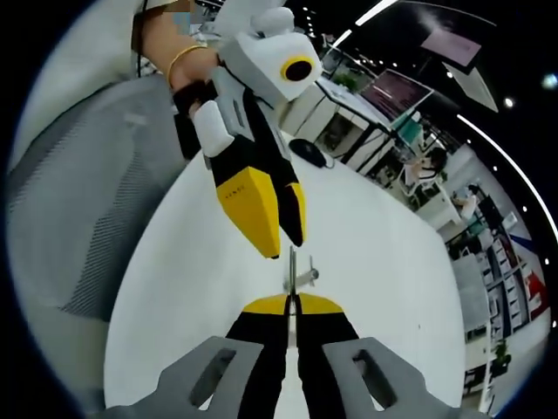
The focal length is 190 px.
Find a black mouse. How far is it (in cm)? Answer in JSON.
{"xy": [301, 147], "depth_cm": 44.3}
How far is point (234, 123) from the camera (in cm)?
9.0
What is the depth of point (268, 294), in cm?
22.1
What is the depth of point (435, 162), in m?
1.598
